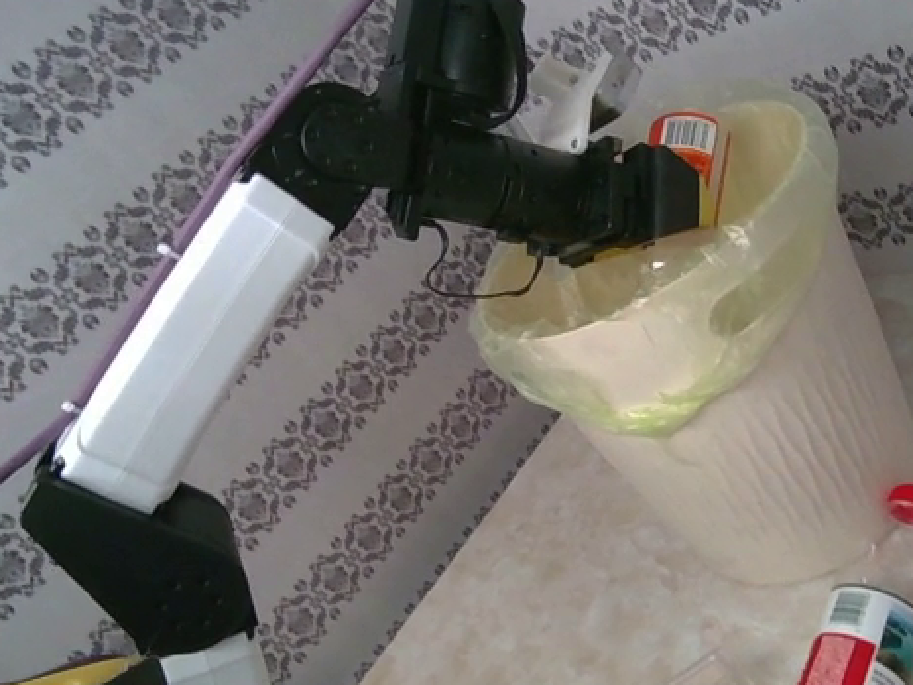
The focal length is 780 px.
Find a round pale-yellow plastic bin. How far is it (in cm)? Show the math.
Position in the image: (801, 418)
Endpoints: (621, 475), (843, 227)
Span in the image = √((843 - 621)² + (475 - 227)²) = 333 px
True span ≈ 23.1 cm
Distance = focal length · true span / span in the image = 780 · 23.1 / 333 = 54.1 cm
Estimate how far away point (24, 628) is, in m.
0.700
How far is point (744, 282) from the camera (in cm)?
44.4
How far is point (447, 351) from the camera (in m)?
0.970
